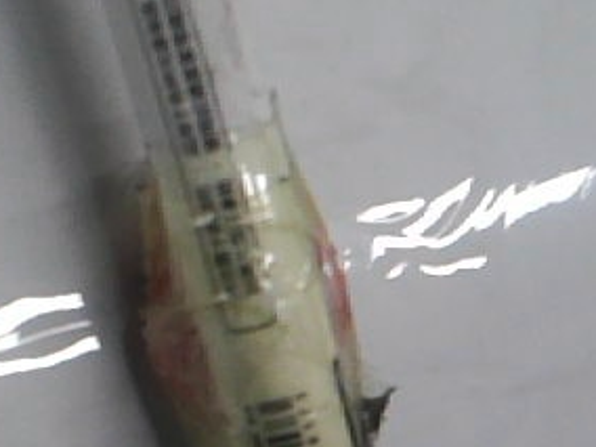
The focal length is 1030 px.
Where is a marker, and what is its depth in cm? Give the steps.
Position in the image: (248, 324)
Edge pixels: (145, 335), (343, 281)
Size in the image = sqrt((343 - 145)^2 + (335 - 281)^2) = 205 px
Actual size: about 2.6 cm
Distance = focal length * actual size / size in the image = 1030 * 2.6 / 205 = 13.1 cm
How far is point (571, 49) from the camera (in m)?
0.177
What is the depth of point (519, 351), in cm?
17.2
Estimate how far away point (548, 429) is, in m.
0.176
